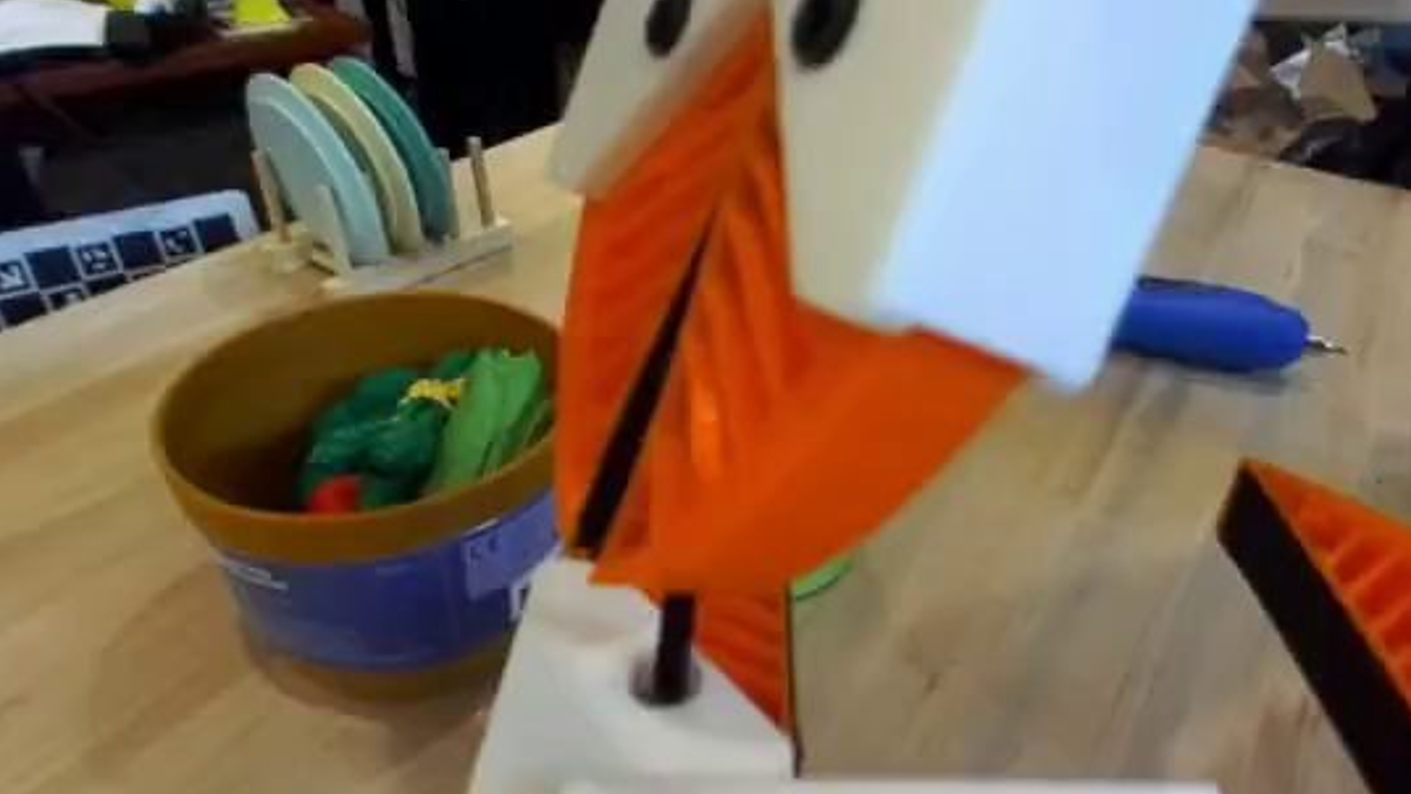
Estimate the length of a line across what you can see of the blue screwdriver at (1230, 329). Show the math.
Actual size: about 4.6 cm
Edges: (1225, 370), (1237, 289)
Size in pixels = sqrt((1237 - 1225)^2 + (370 - 289)^2) = 82 px
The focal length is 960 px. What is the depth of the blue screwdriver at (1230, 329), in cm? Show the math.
Distance from the camera = focal length * actual size / size in pixels = 960 * 4.6 / 82 = 53.9 cm
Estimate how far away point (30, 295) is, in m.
1.298
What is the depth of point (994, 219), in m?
0.102
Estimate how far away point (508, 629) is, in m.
0.335
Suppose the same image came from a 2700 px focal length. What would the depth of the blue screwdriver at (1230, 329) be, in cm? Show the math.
Distance from the camera = focal length * actual size / size in pixels = 2700 * 4.6 / 82 = 151.5 cm
